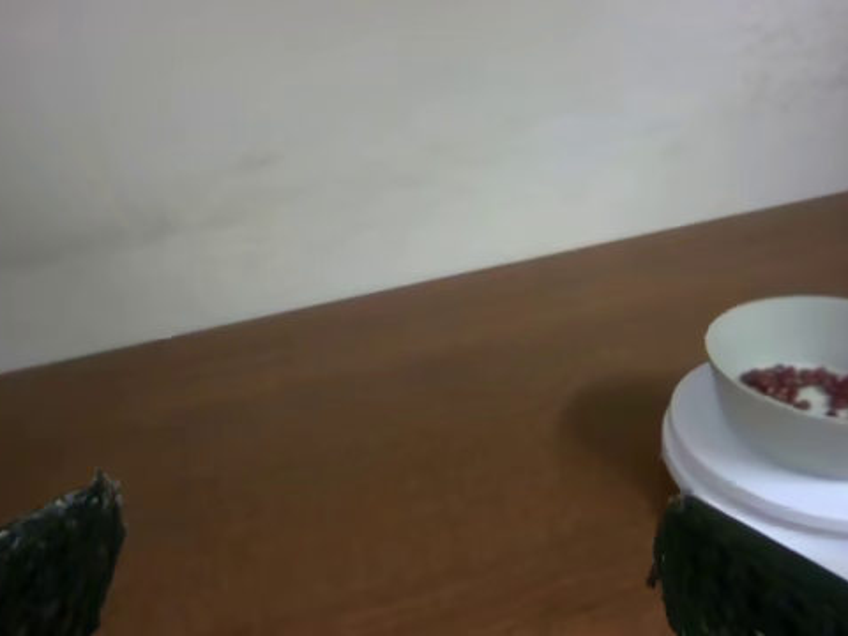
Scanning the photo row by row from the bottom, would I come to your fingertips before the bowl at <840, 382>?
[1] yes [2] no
1
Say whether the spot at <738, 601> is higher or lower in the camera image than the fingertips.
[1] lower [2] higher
1
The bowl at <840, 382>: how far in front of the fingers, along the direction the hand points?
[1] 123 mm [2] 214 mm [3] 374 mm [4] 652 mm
2
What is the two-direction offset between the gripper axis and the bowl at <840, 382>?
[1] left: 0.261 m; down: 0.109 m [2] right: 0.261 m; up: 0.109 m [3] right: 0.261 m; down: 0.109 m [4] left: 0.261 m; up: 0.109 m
3
